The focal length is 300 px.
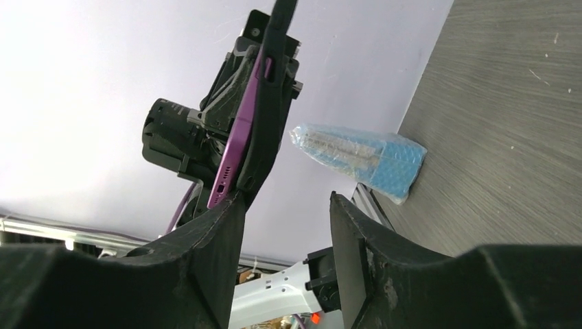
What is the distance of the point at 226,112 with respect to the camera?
214mm

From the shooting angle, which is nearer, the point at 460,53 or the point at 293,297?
the point at 293,297

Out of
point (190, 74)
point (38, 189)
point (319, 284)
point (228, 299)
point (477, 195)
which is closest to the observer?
point (228, 299)

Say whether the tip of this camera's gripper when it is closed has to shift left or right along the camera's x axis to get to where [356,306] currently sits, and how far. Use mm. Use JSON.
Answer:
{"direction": "right", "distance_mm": 22}

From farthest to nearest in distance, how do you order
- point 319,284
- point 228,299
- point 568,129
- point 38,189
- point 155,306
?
point 38,189 → point 319,284 → point 568,129 → point 228,299 → point 155,306

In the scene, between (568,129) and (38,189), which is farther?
(38,189)

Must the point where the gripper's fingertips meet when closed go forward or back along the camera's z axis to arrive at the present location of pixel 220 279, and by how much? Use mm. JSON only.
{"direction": "back", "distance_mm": 51}

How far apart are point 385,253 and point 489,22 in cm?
47.6

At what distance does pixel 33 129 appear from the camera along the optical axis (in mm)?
641

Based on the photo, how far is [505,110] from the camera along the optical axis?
352mm

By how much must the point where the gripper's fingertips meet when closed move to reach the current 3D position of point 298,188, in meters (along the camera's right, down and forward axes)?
(0.018, 0.039, 0.590)

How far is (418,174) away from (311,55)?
319 millimetres

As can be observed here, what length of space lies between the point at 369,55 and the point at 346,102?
10.8 centimetres

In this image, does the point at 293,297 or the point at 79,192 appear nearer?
the point at 293,297

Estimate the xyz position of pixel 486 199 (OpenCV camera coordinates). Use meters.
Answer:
(0.230, 0.040, 0.351)

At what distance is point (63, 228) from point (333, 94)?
0.73m

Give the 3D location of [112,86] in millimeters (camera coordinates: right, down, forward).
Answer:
(-376, -165, 613)

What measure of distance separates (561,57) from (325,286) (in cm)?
37.7

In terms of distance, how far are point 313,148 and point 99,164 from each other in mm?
517

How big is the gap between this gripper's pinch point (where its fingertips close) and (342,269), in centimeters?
4.9

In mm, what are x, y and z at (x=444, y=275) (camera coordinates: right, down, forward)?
(23, 16, 44)

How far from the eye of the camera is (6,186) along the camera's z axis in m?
0.69

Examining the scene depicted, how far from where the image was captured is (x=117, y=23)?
564 mm

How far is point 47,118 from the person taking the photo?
2.078 ft

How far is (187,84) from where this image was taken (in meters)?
0.62

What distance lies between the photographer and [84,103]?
0.62m

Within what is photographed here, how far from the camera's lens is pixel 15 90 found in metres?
0.60
